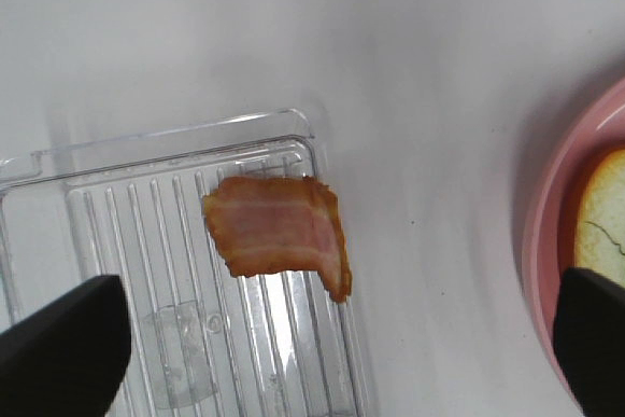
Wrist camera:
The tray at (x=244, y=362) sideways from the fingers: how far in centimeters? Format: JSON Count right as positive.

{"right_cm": -4.7}

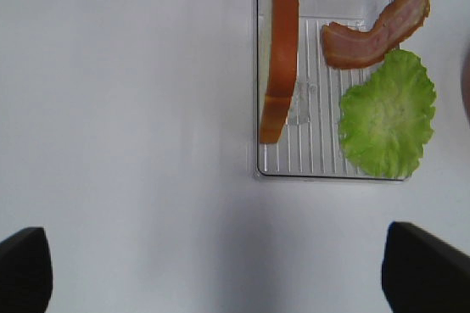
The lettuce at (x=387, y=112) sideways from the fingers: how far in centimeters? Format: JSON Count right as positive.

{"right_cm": 16.3}

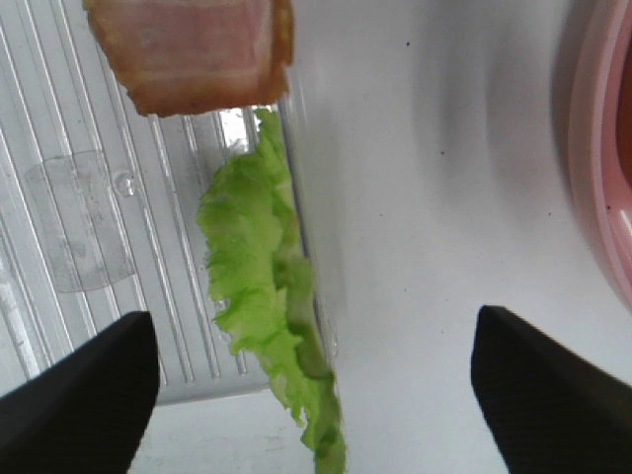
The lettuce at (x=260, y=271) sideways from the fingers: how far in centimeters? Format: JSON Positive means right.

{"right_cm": -1.9}

